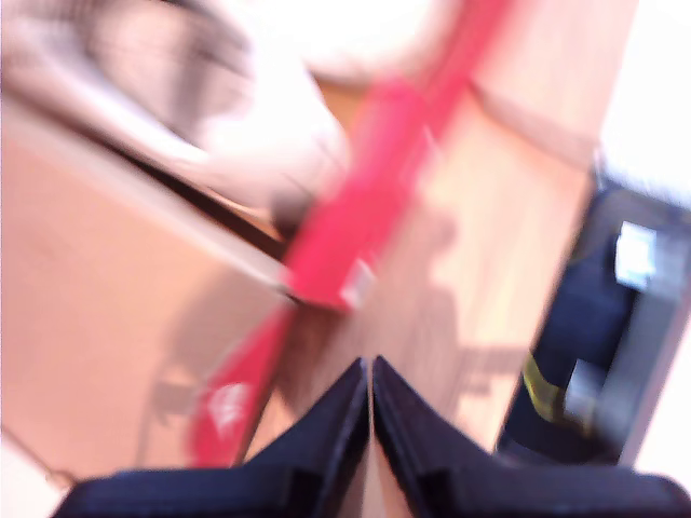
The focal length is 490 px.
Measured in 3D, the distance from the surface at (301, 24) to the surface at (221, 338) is 17.5 centimeters.
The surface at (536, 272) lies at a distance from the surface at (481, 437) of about 9.1 centimeters.
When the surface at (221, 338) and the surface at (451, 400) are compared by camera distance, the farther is the surface at (451, 400).
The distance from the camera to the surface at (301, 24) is 25.9 centimeters.
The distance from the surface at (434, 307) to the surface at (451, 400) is 5.0 centimeters.
